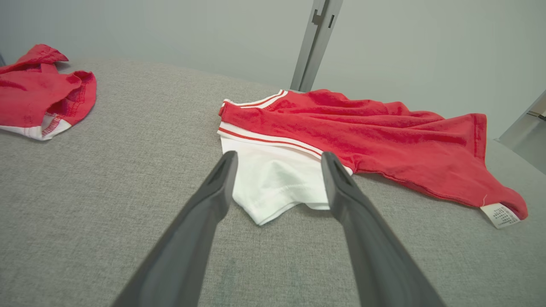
Which is closer: point <354, 158>, point <257, 218>? point <257, 218>
Point <102, 234> — depth in cm? Just the number. 14.8
Depth reading at point <500, 115> in cm? Just the number. 83.7
Report the point-to-point distance between point <102, 234> and point <47, 114>. In cm, please. Just the number. 15.9
Is point <437, 44> more distant from the camera than 30 centimetres? Write 1 for yes and 0 for no. 1
depth of point <47, 114>
In cm, please. Just the number. 20.6
